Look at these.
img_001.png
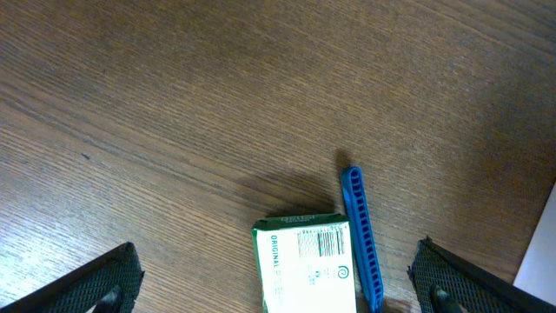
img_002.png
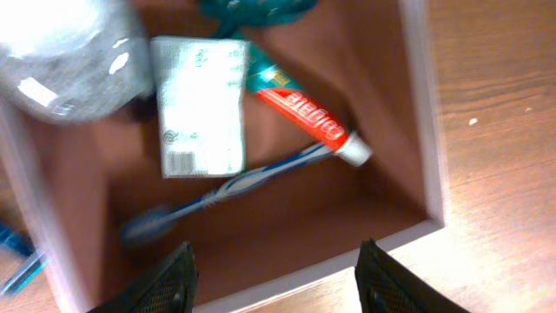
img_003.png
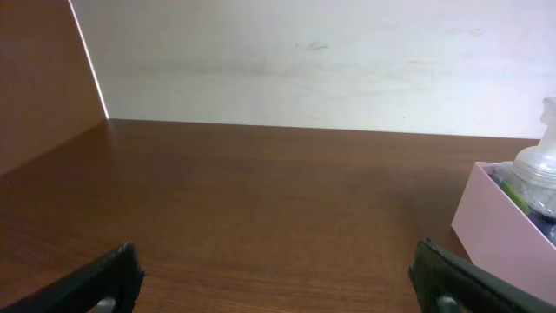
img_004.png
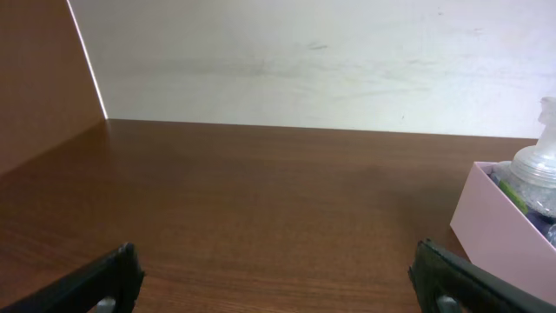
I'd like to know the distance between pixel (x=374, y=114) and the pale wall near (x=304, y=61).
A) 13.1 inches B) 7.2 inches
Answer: B)
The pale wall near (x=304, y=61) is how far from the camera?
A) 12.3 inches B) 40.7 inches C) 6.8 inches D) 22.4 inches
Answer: D)
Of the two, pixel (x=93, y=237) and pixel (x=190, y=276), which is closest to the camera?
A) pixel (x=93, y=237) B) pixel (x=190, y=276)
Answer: B)
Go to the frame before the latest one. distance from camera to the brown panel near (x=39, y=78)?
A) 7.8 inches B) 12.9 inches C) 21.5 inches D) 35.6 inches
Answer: C)
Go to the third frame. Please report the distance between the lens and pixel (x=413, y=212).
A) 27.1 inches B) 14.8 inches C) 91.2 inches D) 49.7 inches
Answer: B)
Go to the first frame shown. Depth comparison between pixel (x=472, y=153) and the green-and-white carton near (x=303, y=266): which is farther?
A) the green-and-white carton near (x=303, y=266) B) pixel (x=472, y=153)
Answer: B)
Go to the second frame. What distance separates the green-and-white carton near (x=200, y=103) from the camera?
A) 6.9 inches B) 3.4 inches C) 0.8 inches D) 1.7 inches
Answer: A)
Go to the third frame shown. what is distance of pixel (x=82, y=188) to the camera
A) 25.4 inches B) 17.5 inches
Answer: B)
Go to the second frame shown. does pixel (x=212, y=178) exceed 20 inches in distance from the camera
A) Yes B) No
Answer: B)
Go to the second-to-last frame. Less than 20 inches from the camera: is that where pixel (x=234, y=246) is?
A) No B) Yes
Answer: B)
